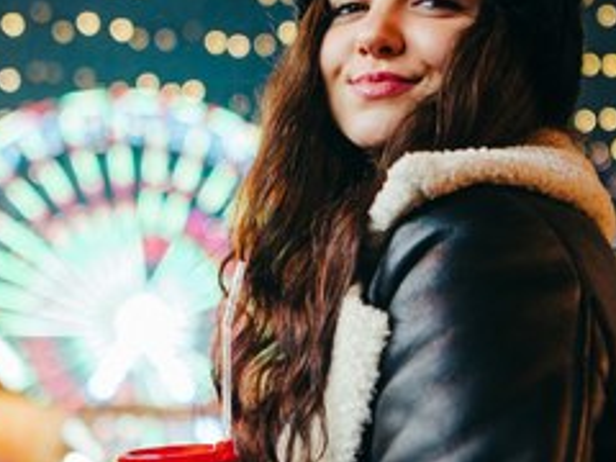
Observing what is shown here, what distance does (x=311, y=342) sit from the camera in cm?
135

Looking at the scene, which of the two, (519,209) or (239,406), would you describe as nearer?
(519,209)

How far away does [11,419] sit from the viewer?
60.9 ft

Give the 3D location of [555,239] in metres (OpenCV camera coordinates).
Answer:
(0.26, 0.01, 1.26)

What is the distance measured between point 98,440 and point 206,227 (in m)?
10.6

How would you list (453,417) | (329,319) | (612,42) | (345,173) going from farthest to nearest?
(612,42) > (345,173) > (329,319) > (453,417)

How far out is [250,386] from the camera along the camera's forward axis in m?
1.47

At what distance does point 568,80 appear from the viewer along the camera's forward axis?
1.67m

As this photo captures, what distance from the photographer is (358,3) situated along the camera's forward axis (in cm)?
166

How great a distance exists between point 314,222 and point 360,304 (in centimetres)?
28

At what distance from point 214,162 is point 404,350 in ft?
50.7

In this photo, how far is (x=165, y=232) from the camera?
1709 centimetres

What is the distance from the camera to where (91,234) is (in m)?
17.2

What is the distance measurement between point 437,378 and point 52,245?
16.3 metres

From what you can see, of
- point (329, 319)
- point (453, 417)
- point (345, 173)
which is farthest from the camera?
point (345, 173)

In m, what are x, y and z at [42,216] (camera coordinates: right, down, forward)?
(-3.73, -0.20, 16.86)

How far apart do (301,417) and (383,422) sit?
153mm

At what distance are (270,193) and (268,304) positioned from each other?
0.20 meters

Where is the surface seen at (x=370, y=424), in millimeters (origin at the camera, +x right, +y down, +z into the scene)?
(65, 202, 1267)

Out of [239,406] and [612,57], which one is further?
[612,57]

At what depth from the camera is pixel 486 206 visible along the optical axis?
1.26 m

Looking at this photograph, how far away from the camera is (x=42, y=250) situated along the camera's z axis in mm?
17024

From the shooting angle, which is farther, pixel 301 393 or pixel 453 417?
pixel 301 393
